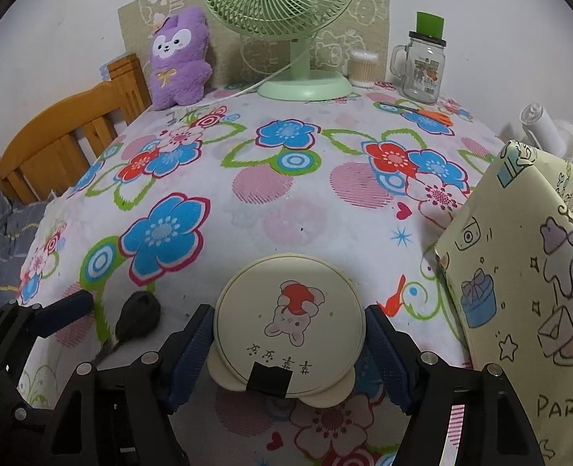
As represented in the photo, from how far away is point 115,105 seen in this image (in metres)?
0.428

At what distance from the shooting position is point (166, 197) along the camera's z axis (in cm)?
21.0

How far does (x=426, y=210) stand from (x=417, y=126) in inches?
7.22

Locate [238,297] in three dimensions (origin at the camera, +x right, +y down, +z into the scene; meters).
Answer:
(-0.024, 0.031, 0.116)

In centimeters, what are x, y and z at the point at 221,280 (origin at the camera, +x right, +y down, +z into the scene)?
(-4.1, 3.0, 14.8)

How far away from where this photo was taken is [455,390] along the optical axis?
5.3 centimetres

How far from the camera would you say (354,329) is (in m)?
0.104

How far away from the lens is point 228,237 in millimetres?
172

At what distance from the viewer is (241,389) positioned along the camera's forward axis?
0.297 ft

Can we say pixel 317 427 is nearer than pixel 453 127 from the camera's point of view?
Yes

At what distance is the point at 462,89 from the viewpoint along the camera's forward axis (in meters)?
0.432

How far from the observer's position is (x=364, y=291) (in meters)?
0.138

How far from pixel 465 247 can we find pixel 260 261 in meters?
0.114

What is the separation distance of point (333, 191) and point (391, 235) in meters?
0.060

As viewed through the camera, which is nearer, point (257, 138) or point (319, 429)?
point (319, 429)

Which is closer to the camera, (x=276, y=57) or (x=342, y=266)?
(x=342, y=266)

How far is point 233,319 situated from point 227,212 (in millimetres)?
100

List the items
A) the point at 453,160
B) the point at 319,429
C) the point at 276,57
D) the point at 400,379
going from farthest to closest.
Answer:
1. the point at 276,57
2. the point at 453,160
3. the point at 319,429
4. the point at 400,379

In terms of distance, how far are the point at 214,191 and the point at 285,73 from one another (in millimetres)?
328

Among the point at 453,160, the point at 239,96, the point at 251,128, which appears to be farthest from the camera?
the point at 239,96

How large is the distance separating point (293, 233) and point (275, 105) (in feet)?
0.851

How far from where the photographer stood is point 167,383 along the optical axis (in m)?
0.061

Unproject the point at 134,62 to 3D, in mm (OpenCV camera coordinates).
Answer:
(-340, -389, 368)
